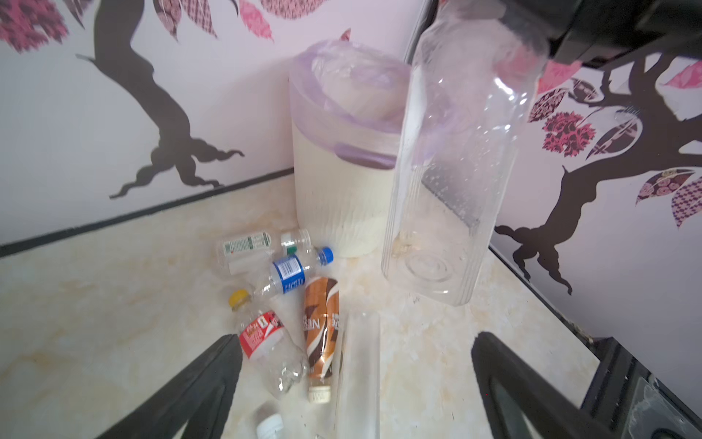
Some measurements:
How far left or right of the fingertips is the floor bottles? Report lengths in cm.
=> left: 4.9 centimeters
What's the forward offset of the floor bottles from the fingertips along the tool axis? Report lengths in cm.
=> 19.8 centimeters
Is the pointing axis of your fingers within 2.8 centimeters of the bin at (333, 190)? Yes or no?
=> no
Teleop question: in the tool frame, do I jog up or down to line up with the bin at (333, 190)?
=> down
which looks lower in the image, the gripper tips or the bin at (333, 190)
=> the gripper tips
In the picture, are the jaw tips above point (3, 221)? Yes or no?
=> no
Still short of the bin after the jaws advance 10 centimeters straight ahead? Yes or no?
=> yes
